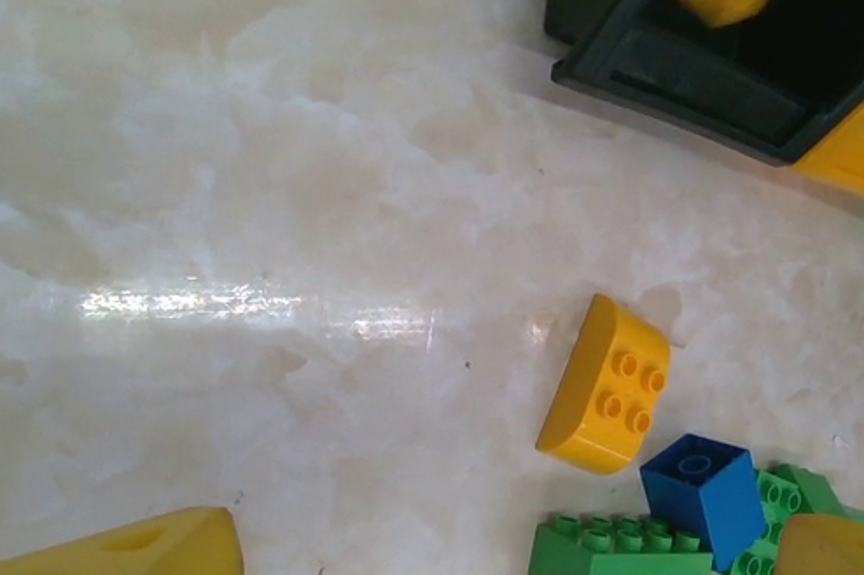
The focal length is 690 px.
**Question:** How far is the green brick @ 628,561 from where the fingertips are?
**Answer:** 16.2 cm

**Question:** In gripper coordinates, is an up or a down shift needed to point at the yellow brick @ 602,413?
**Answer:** down

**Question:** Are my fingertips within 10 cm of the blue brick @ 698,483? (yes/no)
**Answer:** no

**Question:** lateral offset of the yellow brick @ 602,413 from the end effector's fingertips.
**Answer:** 3.3 cm right

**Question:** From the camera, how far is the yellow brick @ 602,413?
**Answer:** 24.1 cm

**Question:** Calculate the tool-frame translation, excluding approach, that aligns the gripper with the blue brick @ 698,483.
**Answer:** 7.5 cm right, 11.3 cm down

